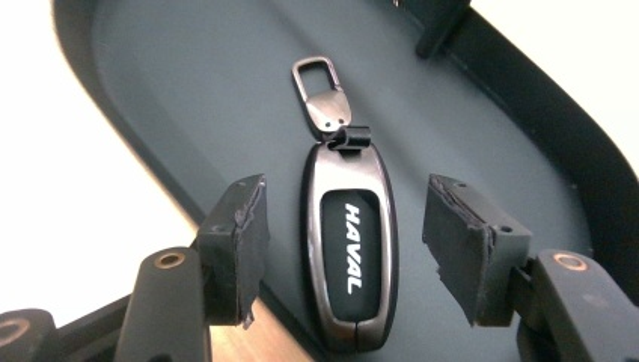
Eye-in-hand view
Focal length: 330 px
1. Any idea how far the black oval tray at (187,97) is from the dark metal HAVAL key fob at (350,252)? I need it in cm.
Roughly 11.0 cm.
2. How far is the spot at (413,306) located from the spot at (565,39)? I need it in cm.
Roughly 17.4 cm.
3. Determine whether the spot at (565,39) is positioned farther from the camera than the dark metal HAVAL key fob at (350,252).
Yes.
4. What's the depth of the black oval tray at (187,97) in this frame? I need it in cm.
Roughly 16.4 cm.
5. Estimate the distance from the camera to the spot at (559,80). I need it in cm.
Roughly 18.0 cm.
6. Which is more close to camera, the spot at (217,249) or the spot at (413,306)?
The spot at (217,249).
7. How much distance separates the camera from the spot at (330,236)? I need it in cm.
Roughly 13.9 cm.
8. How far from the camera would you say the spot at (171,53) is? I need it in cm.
Roughly 16.9 cm.
